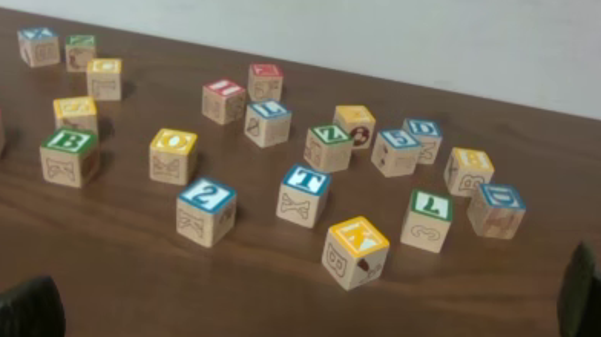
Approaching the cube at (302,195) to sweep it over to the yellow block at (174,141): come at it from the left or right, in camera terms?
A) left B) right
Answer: B)
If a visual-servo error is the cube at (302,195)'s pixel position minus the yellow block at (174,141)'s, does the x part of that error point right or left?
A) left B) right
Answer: B)
